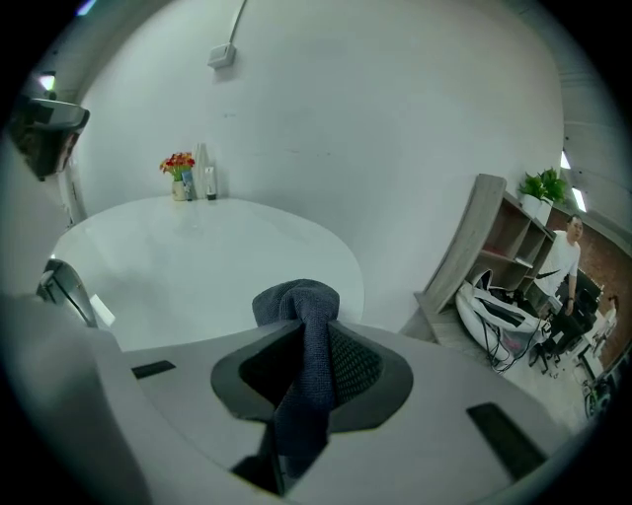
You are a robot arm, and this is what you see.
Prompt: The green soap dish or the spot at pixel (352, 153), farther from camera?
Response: Not in view

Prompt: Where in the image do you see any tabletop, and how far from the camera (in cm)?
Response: (197, 257), 20.4 cm

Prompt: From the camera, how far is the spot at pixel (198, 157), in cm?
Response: 40.3

